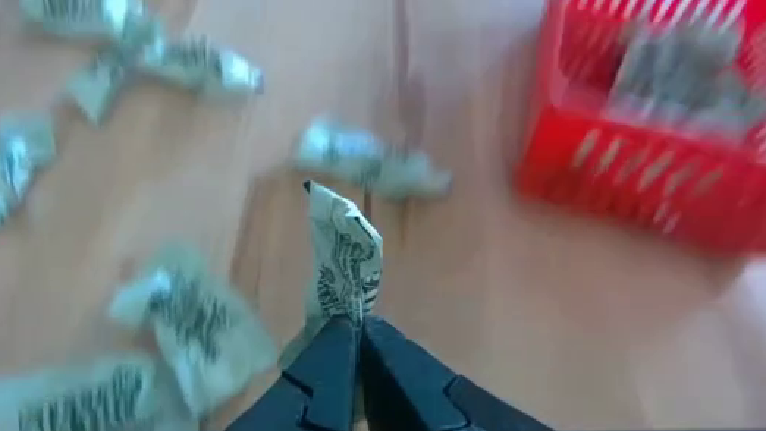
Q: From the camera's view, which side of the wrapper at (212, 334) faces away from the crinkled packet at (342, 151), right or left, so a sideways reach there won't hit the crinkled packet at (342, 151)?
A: left
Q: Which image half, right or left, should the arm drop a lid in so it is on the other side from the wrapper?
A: right
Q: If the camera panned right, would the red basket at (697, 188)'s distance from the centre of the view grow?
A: no
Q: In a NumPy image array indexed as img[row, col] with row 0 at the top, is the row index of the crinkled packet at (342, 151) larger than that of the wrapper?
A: no
